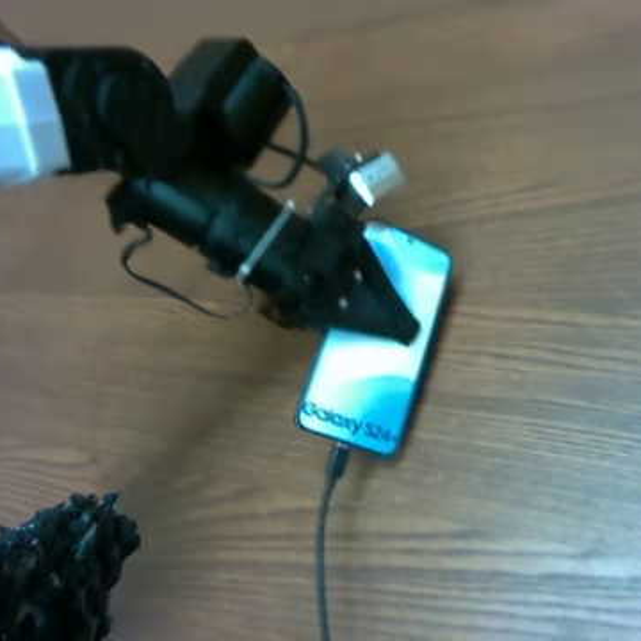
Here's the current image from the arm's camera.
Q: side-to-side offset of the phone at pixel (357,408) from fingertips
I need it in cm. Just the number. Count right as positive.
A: -3
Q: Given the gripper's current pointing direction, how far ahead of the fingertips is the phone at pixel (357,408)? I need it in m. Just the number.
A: 0.27
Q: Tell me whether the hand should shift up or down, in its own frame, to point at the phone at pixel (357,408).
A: down
